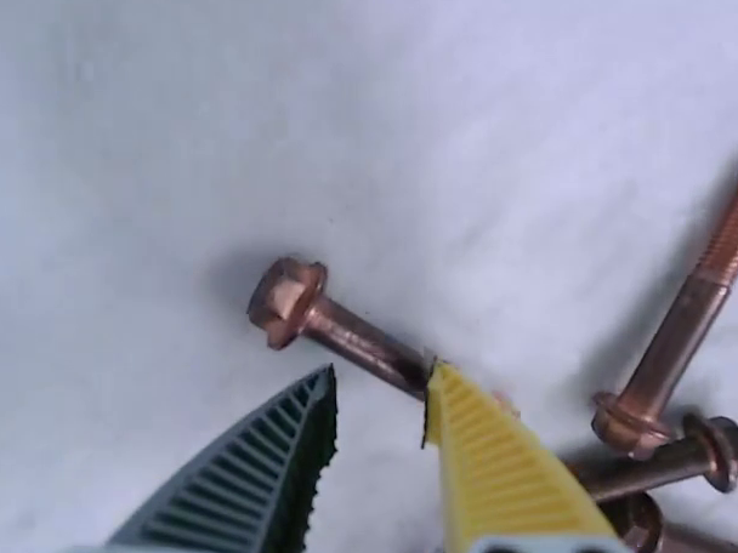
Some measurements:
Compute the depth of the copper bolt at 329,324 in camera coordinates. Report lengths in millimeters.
The camera is 136 millimeters from the copper bolt at 329,324.

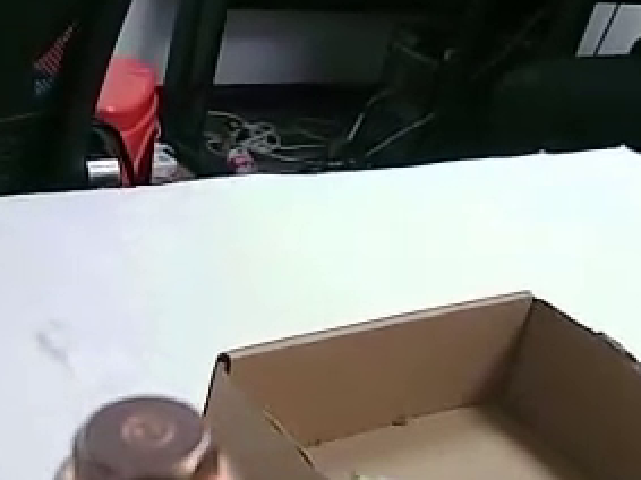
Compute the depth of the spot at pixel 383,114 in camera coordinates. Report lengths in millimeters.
The camera is 2510 millimeters from the spot at pixel 383,114.

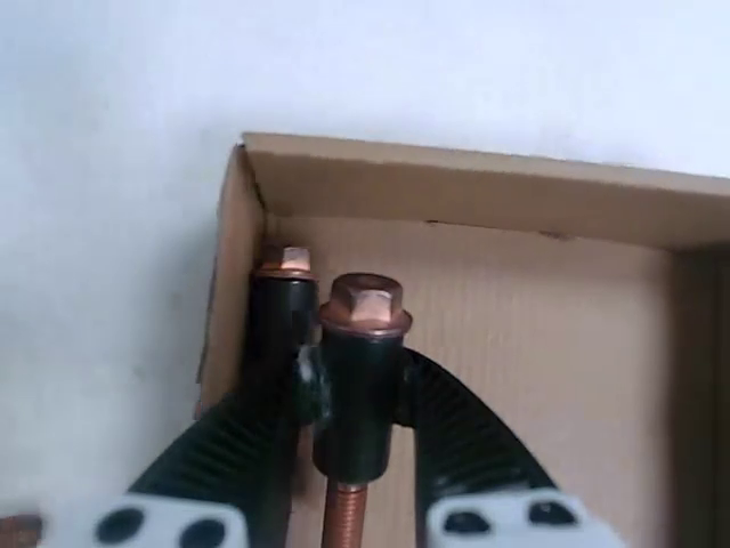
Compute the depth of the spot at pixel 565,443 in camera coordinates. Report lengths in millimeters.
The camera is 162 millimeters from the spot at pixel 565,443.

